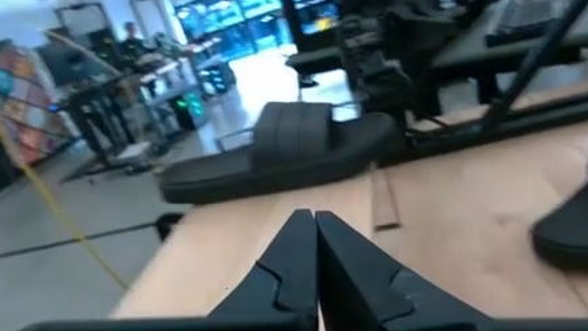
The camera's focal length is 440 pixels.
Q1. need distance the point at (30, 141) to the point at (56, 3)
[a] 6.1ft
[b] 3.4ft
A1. [a] 6.1ft

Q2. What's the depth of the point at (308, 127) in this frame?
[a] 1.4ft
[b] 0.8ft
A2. [a] 1.4ft

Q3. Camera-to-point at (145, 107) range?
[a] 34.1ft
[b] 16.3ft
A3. [b] 16.3ft

